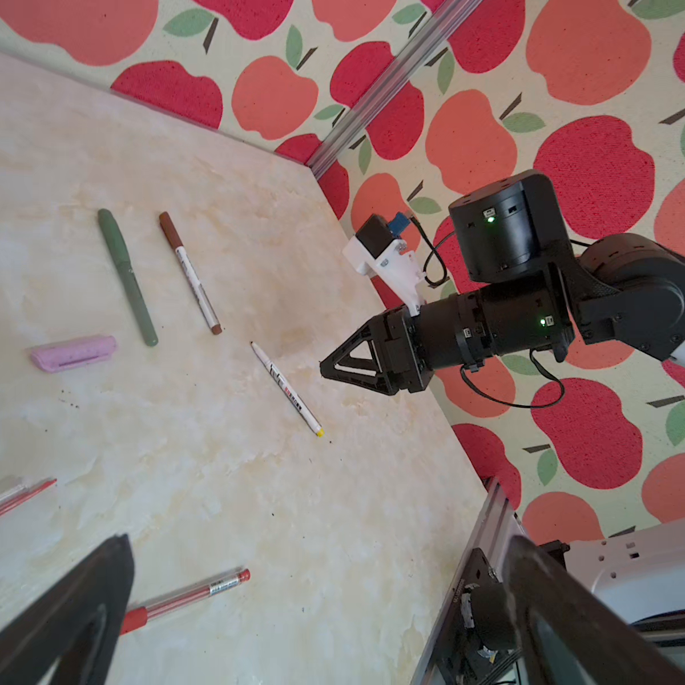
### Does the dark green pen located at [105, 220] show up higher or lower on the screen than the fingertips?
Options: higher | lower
higher

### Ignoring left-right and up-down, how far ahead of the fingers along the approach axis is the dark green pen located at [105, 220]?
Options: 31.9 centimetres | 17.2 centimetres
31.9 centimetres

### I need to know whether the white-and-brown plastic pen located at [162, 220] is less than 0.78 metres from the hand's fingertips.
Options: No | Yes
Yes

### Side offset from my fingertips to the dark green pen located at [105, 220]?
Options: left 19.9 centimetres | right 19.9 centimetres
left 19.9 centimetres

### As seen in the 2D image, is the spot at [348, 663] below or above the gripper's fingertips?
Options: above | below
below

